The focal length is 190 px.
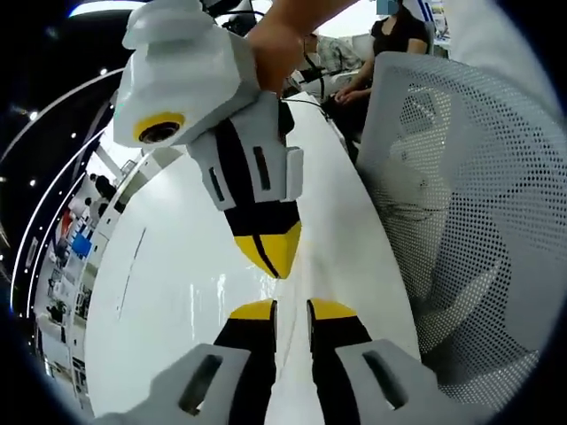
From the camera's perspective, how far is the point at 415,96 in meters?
0.133

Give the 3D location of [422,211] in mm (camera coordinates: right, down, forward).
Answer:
(146, -3, 168)

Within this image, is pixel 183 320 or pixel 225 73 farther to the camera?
pixel 183 320

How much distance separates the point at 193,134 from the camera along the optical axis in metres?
0.102

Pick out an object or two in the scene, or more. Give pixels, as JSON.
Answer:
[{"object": "white mesh chair", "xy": [461, 221]}, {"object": "person", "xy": [390, 44]}]

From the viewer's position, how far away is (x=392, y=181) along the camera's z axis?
211mm

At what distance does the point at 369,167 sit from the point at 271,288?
20.4 cm

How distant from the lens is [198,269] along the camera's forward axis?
0.256 m

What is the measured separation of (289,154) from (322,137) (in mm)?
276

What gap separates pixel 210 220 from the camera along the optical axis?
12.56 inches

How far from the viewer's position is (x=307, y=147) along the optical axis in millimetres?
338

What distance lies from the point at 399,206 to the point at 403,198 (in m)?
0.013

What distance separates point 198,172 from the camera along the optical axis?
0.506 m

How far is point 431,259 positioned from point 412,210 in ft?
0.204

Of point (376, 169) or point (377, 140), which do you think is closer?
point (377, 140)

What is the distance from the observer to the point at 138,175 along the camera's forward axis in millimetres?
2358

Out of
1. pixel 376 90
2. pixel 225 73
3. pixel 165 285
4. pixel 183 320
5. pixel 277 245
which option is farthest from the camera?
pixel 165 285

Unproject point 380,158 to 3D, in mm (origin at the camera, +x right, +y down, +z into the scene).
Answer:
(121, -73, 219)
